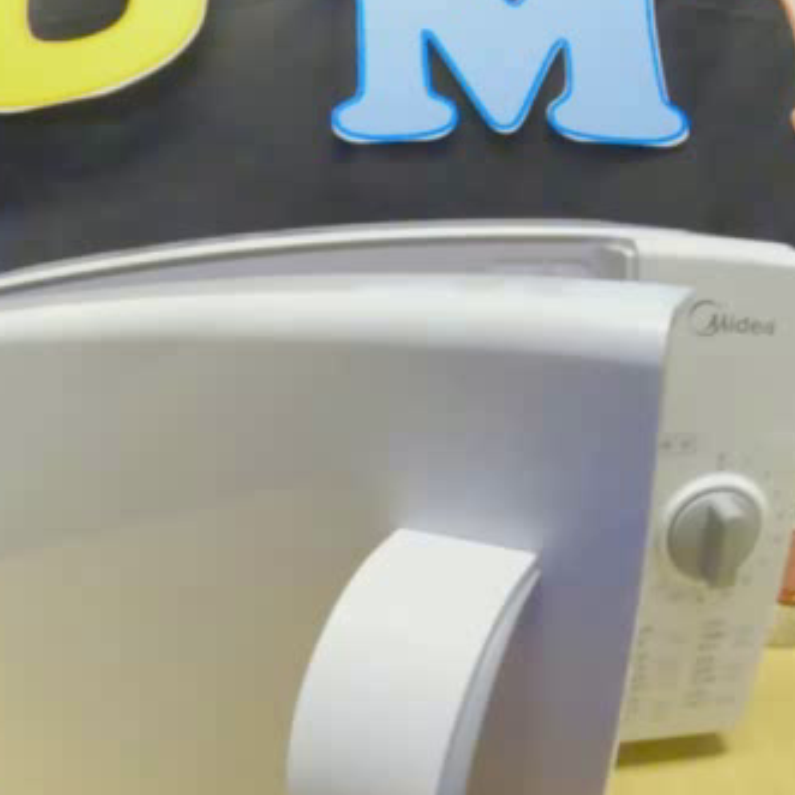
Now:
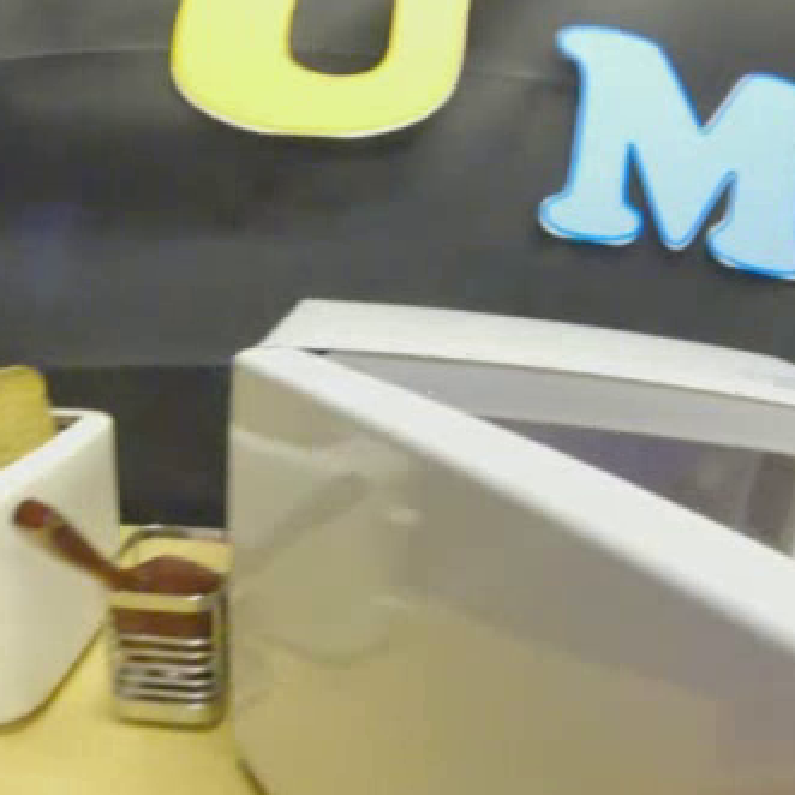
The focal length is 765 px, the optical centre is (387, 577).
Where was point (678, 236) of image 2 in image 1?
[507, 118]
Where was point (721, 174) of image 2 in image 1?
[547, 44]
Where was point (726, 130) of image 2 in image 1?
out of view
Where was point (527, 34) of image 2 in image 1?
out of view
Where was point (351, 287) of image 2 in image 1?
[139, 243]
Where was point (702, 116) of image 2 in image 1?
out of view
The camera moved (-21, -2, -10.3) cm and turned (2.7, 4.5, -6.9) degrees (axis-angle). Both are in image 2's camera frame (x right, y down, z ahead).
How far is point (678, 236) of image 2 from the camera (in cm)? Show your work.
In image 1: (507, 118)
Lens distortion: too large to triangulate
Depth by eye: about 76.4 cm
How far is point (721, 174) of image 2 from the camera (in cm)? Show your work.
In image 1: (547, 44)
Lens distortion: too large to triangulate
Depth by eye: about 72.3 cm
